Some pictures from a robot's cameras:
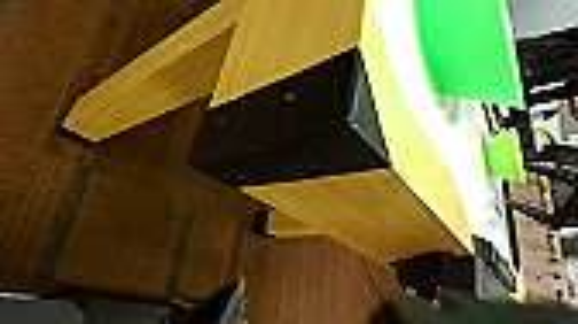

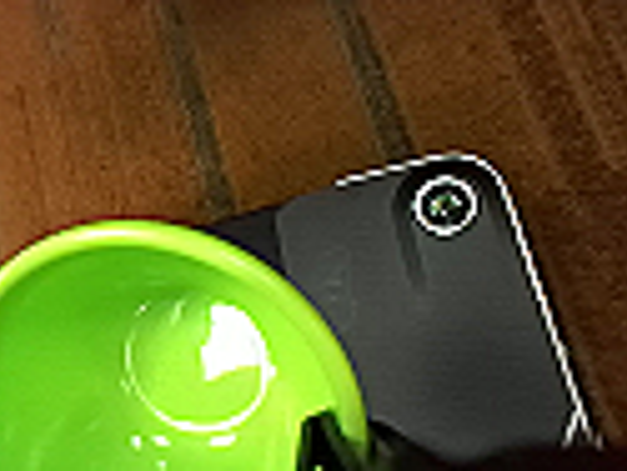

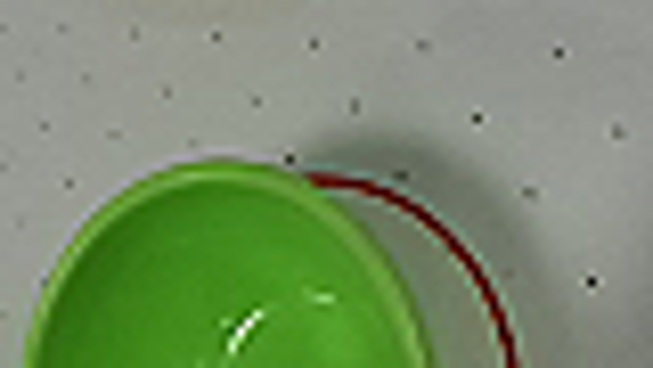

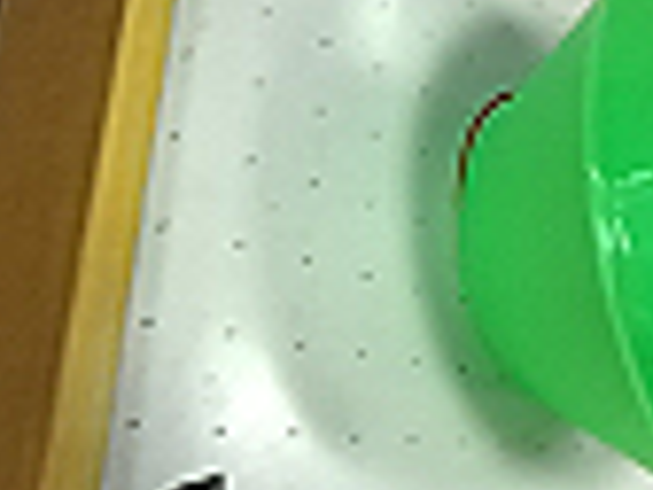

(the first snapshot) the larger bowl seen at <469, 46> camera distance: 320 millimeters
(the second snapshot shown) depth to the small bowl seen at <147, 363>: 179 millimeters
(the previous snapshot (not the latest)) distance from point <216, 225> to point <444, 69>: 74 millimeters
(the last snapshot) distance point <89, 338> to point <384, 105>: 141 millimeters
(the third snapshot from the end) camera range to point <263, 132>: 816 millimeters
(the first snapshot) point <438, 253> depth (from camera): 344 millimeters
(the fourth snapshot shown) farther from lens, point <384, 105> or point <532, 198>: point <384, 105>
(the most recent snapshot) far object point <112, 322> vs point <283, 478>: point <283, 478>
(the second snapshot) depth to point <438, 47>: 740 millimeters
